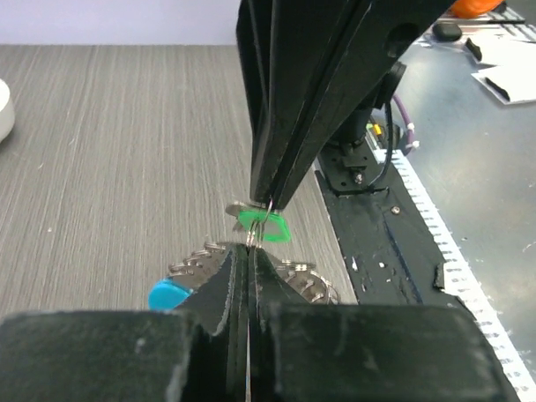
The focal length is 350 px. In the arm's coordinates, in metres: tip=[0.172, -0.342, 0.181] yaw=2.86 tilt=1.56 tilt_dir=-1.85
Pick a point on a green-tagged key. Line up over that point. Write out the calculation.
Green-tagged key: at (276, 230)
Where the gripper would land: (240, 364)
Offset right in the image: about 0.013 m
Offset up in the image: about 0.011 m
Image right, in the arm's axes = (cos(yaw), sin(yaw)) = (cos(2.86), sin(2.86)) = (-0.961, 0.278)
Image up, in the arm's axes = (-sin(yaw), cos(yaw)) = (-0.278, -0.961)
Move = offset right * image right + offset up * image up = 0.013 * (-0.961, 0.278) + 0.011 * (-0.278, -0.961) = (-0.016, -0.007) m
New position = tip + move = (0.172, -0.342) + (-0.016, -0.007) = (0.156, -0.349) m
Length of the move = sqrt((-0.016)^2 + (-0.007)^2) = 0.017 m
Already lined up (within 0.02 m)? 0.017 < 0.02, so yes
